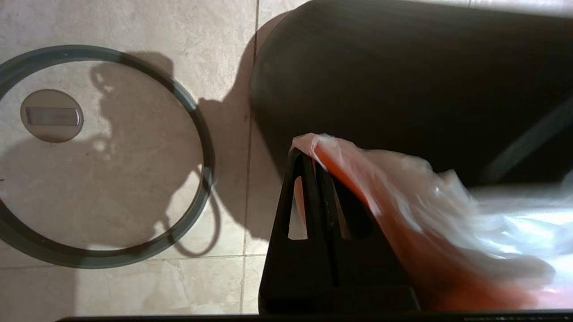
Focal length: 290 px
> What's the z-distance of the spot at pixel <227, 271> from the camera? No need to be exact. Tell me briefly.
Estimated at 407 millimetres.
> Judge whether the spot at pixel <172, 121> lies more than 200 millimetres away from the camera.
yes
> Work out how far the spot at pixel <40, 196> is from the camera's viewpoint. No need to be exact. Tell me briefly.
It's about 330 millimetres away.
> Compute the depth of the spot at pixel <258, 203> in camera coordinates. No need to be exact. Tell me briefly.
Roughly 396 millimetres.
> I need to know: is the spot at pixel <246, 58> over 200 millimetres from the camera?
yes
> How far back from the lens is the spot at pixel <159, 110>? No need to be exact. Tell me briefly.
347 millimetres.
